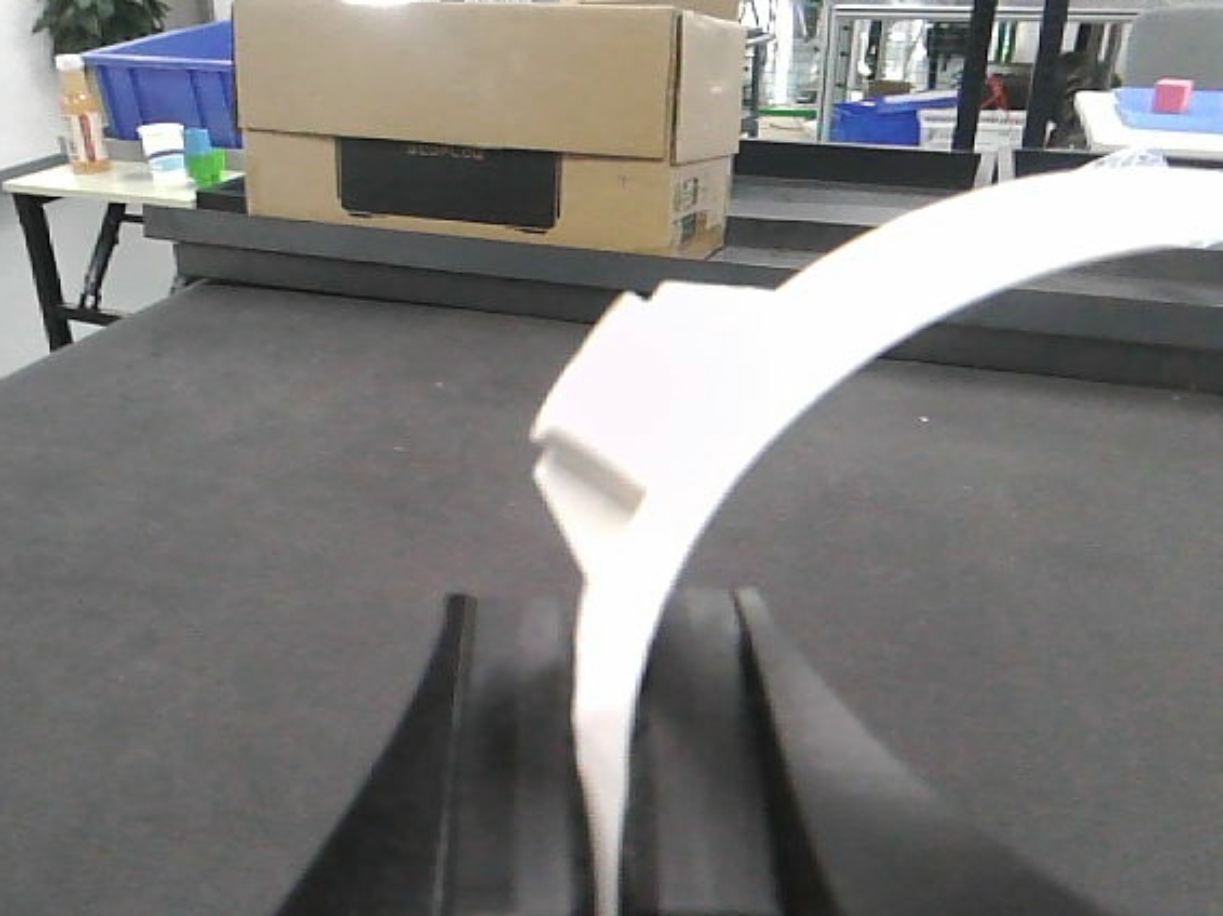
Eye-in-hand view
With fingers that open to 100 millimetres, is the big cardboard box located at x=536, y=124 narrow enough for the gripper to close around it? (Y/N)
N
With the big cardboard box located at x=536, y=124 as the destination, does the blue crate located at x=171, y=76 travel closer to the camera or farther from the camera?
closer
Which side of the image would the blue crate located at x=171, y=76 move toward on its way to the big cardboard box located at x=536, y=124, the left or the right?
right
